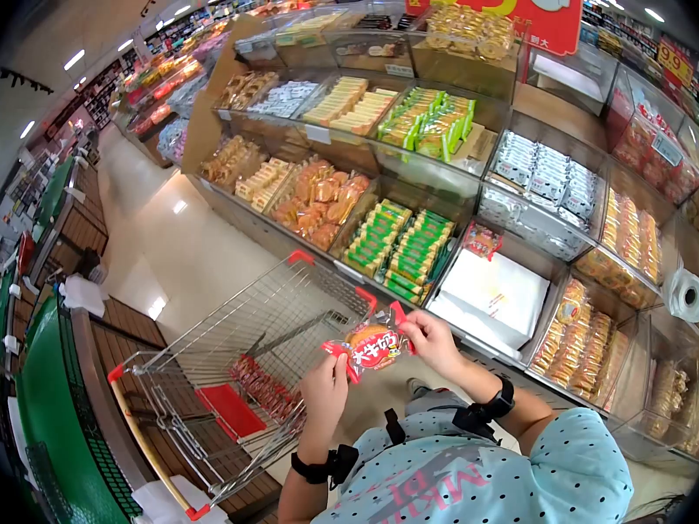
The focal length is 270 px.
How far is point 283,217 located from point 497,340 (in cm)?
74.0

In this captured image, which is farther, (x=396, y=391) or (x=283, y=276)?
(x=396, y=391)

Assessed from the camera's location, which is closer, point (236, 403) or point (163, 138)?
point (236, 403)

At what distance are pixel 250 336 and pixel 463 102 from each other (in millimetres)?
1081

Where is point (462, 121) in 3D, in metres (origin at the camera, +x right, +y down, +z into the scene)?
(0.290, -0.359, 0.576)

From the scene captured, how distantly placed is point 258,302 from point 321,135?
594mm

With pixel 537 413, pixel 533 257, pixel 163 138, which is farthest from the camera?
pixel 163 138

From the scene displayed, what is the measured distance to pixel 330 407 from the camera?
0.32 m

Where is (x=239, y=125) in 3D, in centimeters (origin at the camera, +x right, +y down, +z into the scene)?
(-54.8, -67.4, 113.0)

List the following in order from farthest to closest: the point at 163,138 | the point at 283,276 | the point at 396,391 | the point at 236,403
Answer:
the point at 163,138 → the point at 396,391 → the point at 283,276 → the point at 236,403

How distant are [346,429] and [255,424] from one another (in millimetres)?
639

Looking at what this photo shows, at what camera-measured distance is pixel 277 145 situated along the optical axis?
1.09 m

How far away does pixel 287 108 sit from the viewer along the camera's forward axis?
2.656ft

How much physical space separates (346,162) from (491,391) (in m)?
0.77

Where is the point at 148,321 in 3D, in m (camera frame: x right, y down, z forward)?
(-1.431, 0.433, 1.490)

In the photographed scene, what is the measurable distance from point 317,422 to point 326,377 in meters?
0.07

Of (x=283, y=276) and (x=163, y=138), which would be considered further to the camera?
(x=163, y=138)

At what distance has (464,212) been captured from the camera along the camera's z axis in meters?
0.72

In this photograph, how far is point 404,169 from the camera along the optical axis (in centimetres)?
71.2

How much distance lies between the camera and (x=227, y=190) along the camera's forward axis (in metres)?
1.04

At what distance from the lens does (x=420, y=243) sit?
73.1 cm

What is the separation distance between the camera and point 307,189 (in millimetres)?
829

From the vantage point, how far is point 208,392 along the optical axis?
2.292ft
